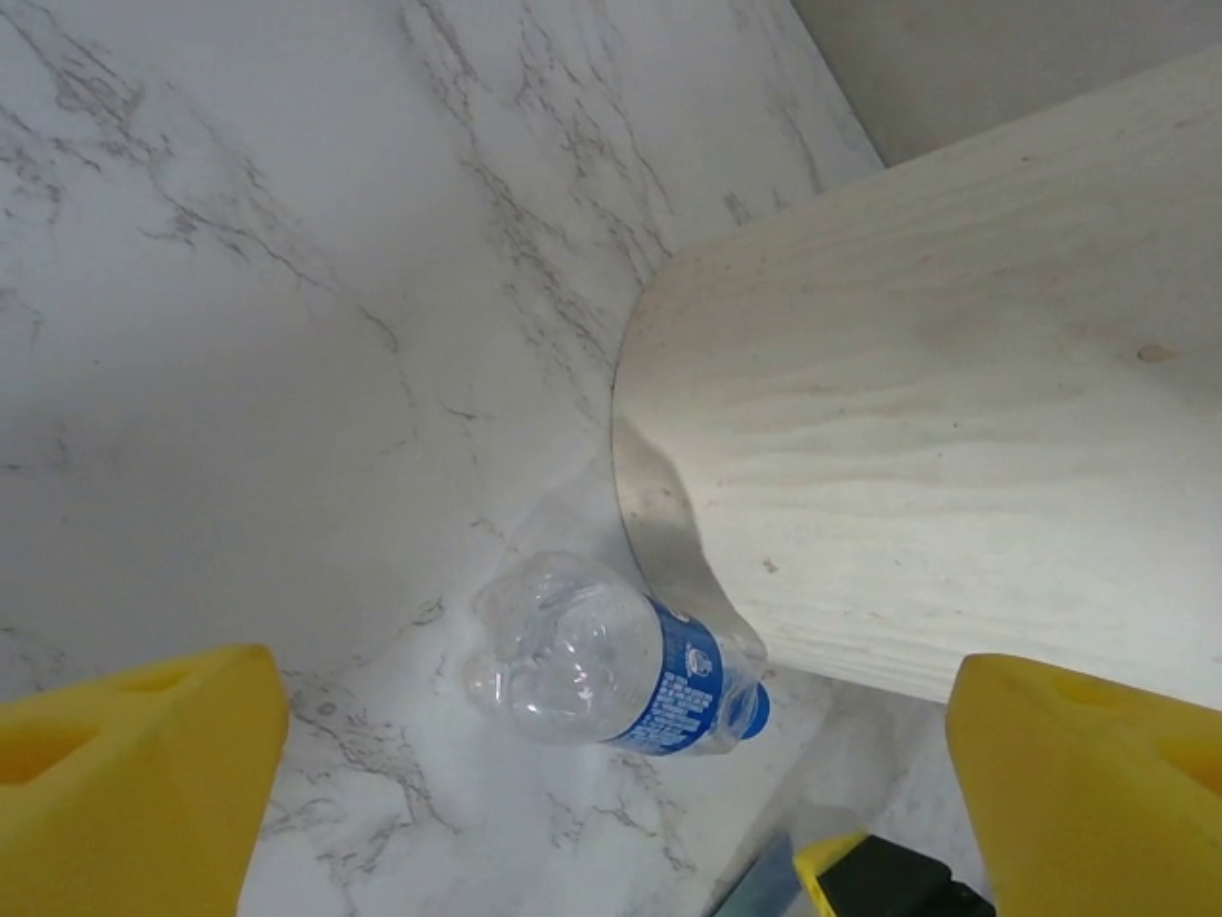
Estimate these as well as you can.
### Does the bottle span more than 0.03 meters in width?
yes

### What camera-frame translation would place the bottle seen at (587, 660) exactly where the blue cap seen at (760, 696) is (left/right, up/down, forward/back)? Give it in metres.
right 0.075 meters, down 0.044 meters and forward 0.101 meters

